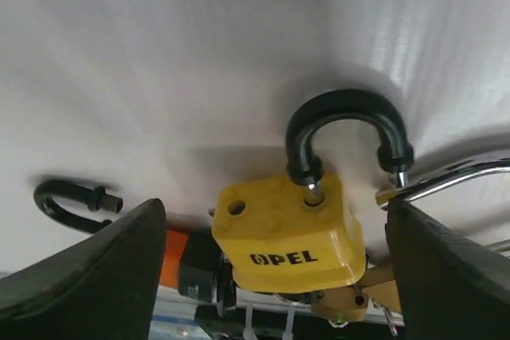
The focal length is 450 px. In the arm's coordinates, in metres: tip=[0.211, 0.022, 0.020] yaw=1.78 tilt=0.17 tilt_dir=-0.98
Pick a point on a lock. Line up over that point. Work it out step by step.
Lock: pixel (286, 236)
Going straight down, the gripper lands at: (277, 206)
Error right in the picture ≈ 0.004 m
Error up in the picture ≈ 0.000 m
Picture right, in the arm's axes = (cos(yaw), sin(yaw)) = (cos(1.78), sin(1.78)) = (-0.208, 0.978)
Picture up, in the arm's axes = (-sin(yaw), cos(yaw)) = (-0.978, -0.208)
Move = error right × picture right + error up × picture up = 0.004 × (-0.208, 0.978) + 0.000 × (-0.978, -0.208) = (-0.001, 0.004) m
New position = tip + move = (0.211, 0.022) + (-0.001, 0.004) = (0.210, 0.026) m
Distance to move = √((-0.001)² + 0.004²) = 0.004 m
Lined up before moving (within 0.02 m)? 0.004 < 0.02, so yes
